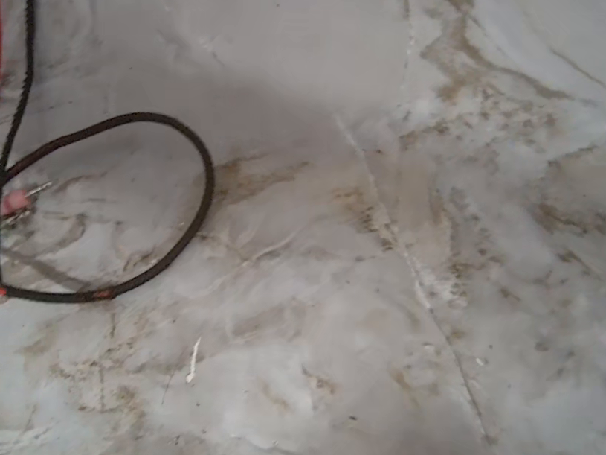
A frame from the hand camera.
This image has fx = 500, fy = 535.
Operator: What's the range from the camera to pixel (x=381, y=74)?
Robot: 21.8 cm
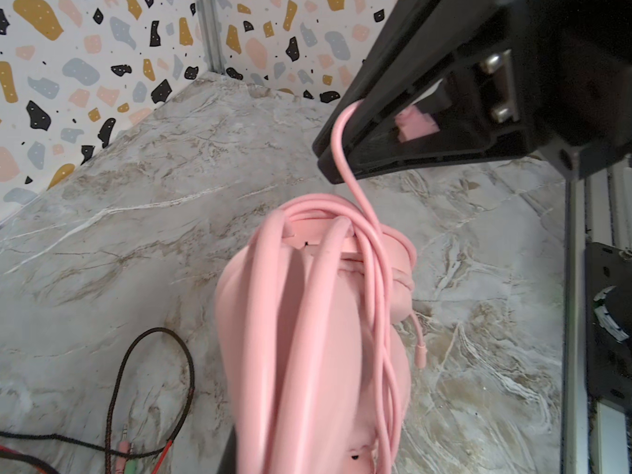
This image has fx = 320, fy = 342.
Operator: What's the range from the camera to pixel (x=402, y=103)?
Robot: 12.2 cm
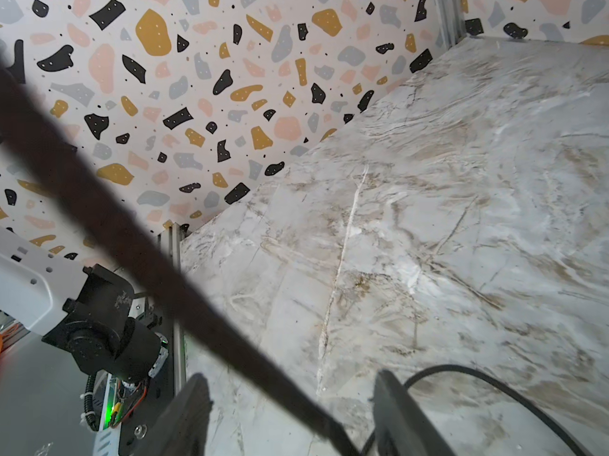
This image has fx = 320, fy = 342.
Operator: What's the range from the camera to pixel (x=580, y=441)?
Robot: 22.8 cm
